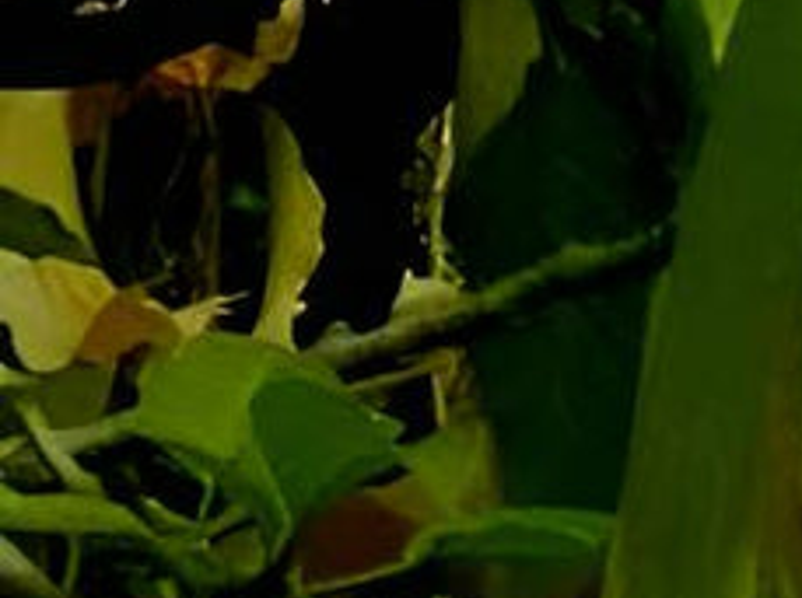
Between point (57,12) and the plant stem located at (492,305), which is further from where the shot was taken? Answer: point (57,12)
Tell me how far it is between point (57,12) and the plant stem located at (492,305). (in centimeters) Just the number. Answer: 18.5
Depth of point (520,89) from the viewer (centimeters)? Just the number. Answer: 100.2
